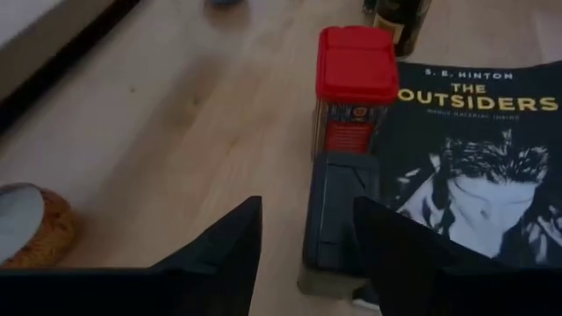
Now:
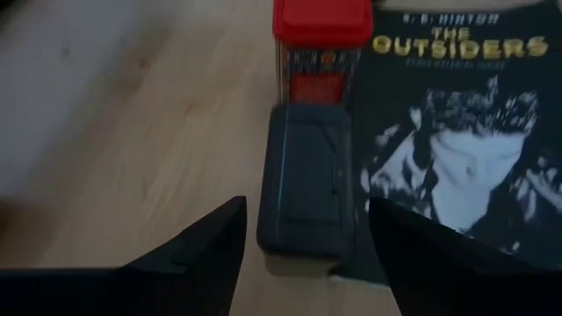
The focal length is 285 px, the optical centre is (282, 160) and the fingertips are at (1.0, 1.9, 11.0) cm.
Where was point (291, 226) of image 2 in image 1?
[328, 249]
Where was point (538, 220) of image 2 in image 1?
[548, 262]
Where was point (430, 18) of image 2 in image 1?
[450, 74]
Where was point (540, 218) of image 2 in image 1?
[550, 260]
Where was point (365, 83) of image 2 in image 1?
[390, 129]
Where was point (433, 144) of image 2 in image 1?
[450, 187]
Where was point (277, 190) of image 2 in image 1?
[319, 220]
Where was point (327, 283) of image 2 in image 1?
[352, 304]
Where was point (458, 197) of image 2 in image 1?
[473, 236]
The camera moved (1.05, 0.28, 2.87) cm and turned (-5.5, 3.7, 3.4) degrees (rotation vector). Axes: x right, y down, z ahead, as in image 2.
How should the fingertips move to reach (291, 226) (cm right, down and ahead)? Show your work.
In image 1: (328, 249)
Lens distortion: small
Corrected for the turn = (328, 249) rotated by (5.5, -3.7, -3.4) degrees = (313, 217)
Shift in x = 313 - 291 = 22 px
Pixels from centre = 313 - 282 = 31 px
Depth = (focal length * move right - pixels from centre * move ahead) / shift = (285 * 1.05 - 31 * 2.87) / 22 = (299.25 - 88.97) / 22 = 210.28 / 22 = 9.6 cm
Right of the camera = (x - centre x) * depth / focal length = (291 - 282) * 9.6 / 285 = 0.3 cm
Down from the camera = (y - centre y) * depth / focal length = (226 - 160) * 9.6 / 285 = 2.2 cm
From the fingertips = (right, down, depth) - fingertips = (0.3, 2.2, 9.6) - (1.0, 1.9, 11.0) = (-0.7, 0.3, -1.4) cm
Would the fingertips close on that exact spot? yes
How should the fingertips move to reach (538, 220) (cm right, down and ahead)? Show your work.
In image 1: (548, 262)
Lens distortion: small
Corrected for the turn = (548, 262) rotated by (5.5, -3.7, -3.4) degrees = (514, 213)
Shift in x = 514 - 538 = -24 px
Pixels from centre = 514 - 282 = 232 px
Depth = (focal length * move right - pixels from centre * move ahead) / shift = (285 * 1.05 - 232 * 2.87) / (-24) = (299.25 - 665.84) / (-24) = -366.59 / (-24) = 15.3 cm
Right of the camera ~ 13.9 cm
Down from the camera ~ 3.3 cm
From the fingertips = (right, down, depth) - fingertips = (13.9, 3.3, 15.3) - (1.0, 1.9, 11.0) = (12.9, 1.4, 4.3) cm
Would the fingertips close on that exact spot? no
